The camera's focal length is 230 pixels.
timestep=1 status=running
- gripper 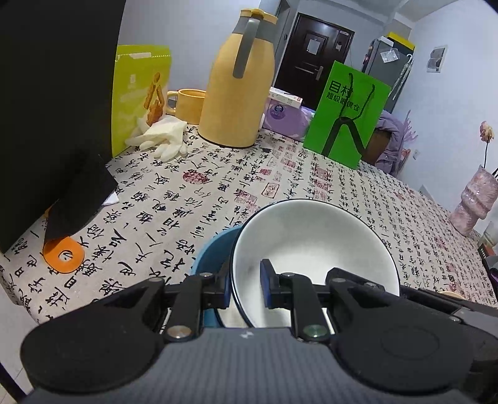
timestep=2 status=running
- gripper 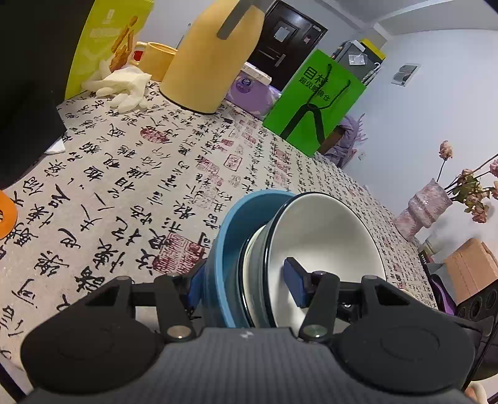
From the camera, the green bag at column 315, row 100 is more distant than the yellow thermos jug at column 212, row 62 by 19.7 centimeters.
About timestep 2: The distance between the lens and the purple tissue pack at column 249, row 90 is 59.9 centimeters.
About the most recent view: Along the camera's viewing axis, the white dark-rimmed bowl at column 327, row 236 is 17.6 centimeters out.
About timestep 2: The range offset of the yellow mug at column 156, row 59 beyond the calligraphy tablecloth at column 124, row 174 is 19.9 centimeters.
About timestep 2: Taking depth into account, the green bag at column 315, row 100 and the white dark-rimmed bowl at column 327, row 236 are 52.0 centimeters apart.
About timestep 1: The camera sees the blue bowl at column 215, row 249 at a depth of 19.4 centimeters.
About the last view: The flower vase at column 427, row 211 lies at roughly 66.4 centimeters from the camera.
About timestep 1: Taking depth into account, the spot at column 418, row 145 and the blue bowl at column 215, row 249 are 224.3 centimeters apart.
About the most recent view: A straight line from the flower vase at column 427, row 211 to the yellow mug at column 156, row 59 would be 96.5 centimeters long.
